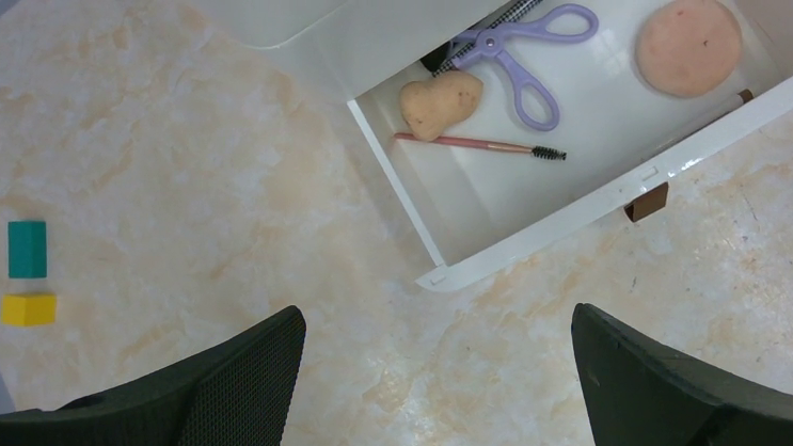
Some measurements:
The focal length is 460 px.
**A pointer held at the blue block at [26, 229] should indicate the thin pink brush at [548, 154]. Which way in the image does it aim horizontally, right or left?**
right

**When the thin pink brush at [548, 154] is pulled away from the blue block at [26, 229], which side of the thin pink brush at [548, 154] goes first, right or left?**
right

